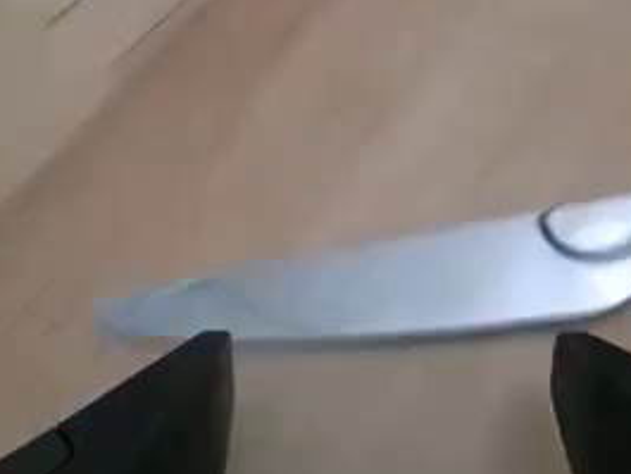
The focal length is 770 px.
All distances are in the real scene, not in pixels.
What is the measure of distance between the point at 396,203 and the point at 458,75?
30 millimetres

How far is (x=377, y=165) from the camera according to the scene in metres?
0.134

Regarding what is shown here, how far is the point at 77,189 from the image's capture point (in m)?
0.131

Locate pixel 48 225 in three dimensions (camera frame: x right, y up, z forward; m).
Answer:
(-0.044, 0.002, 0.129)

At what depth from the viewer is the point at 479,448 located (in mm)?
113

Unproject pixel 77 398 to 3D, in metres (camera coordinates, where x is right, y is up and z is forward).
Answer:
(-0.036, -0.024, 0.116)

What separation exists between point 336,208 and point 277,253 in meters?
0.013

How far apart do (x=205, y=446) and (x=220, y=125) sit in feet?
0.212

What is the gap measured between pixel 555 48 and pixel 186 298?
8.3cm

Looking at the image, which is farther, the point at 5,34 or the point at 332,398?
the point at 5,34

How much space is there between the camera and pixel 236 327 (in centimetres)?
12.1

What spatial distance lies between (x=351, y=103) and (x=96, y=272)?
2.09 inches

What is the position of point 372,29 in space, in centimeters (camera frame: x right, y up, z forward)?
(1.1, 3.9, 14.7)

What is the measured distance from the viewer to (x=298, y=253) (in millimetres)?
126

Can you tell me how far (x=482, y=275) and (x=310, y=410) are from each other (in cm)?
3.5

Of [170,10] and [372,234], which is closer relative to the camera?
[372,234]

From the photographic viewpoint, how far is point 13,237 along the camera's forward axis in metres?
0.127

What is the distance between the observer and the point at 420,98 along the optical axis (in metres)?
0.140

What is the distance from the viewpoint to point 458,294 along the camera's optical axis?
4.83 inches

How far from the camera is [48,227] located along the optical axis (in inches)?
5.05

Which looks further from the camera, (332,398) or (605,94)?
(605,94)
